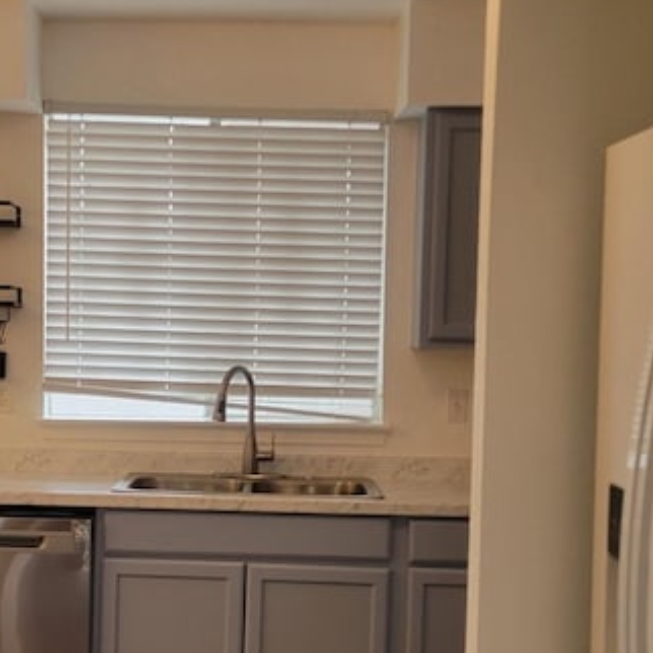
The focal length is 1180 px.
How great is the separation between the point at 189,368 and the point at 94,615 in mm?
1015

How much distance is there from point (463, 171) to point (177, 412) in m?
1.28

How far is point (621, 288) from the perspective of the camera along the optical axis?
78.1 inches

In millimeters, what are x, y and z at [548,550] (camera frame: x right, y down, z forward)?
(401, 407, 2142)

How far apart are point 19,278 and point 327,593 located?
61.1 inches

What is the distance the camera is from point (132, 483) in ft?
12.6

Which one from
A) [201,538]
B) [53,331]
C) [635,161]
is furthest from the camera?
[53,331]

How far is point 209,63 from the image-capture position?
4147 mm

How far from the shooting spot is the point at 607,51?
2.17m

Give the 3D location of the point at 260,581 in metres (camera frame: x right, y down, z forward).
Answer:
(-0.20, 0.77, 3.50)

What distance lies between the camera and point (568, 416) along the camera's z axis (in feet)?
7.09

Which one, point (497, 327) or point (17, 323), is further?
point (17, 323)

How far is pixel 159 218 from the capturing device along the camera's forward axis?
4.15 m

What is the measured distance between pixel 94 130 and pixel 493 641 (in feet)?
8.58

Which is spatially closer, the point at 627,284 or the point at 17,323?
the point at 627,284

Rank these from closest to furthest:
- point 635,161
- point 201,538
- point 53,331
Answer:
point 635,161 < point 201,538 < point 53,331

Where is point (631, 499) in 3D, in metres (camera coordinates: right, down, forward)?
(0.44, 0.25, 1.73)

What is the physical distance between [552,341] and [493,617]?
51 cm

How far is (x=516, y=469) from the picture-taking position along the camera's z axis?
2.14m

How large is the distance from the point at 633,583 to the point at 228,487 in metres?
2.38

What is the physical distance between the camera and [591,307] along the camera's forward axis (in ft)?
7.14

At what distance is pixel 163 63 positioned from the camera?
163 inches

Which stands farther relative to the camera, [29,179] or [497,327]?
[29,179]
